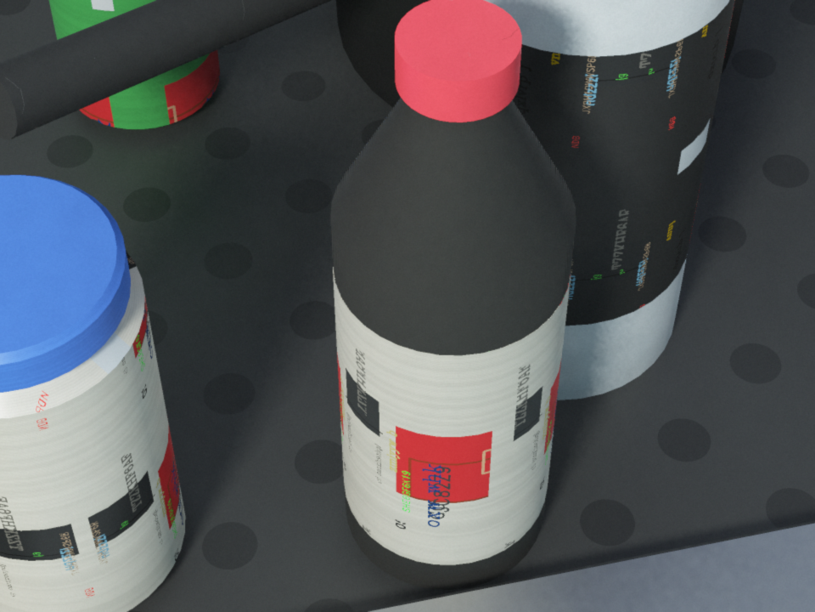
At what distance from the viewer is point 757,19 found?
2.317 feet

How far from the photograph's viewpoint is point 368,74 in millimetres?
675

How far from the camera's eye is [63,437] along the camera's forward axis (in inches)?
17.59

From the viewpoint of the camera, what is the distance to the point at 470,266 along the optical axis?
42.3 cm

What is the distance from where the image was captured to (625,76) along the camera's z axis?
46.8 cm

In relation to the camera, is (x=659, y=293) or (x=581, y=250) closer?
(x=581, y=250)

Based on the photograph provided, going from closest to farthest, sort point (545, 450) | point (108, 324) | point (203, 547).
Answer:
1. point (108, 324)
2. point (545, 450)
3. point (203, 547)

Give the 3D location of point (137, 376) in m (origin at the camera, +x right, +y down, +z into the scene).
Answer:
(-0.073, 0.019, 0.460)

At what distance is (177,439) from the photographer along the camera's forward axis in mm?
570

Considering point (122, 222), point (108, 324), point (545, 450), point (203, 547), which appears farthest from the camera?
point (122, 222)

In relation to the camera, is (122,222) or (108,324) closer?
(108,324)

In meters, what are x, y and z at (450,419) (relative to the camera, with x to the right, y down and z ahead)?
(0.012, 0.031, 0.464)

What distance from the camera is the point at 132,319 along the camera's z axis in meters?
0.45

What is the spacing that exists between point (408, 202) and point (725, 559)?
0.18 m

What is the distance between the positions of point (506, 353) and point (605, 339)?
11.9cm

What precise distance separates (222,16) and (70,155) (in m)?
0.13

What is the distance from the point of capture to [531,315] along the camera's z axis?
0.44 m

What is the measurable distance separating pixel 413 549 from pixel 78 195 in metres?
0.15

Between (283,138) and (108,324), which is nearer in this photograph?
(108,324)

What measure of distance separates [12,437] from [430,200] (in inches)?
4.94

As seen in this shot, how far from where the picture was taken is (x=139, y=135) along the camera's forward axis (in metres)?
0.66

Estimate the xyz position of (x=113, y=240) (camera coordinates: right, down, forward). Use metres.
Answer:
(-0.077, -0.017, 0.446)

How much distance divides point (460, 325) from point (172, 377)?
0.595 feet
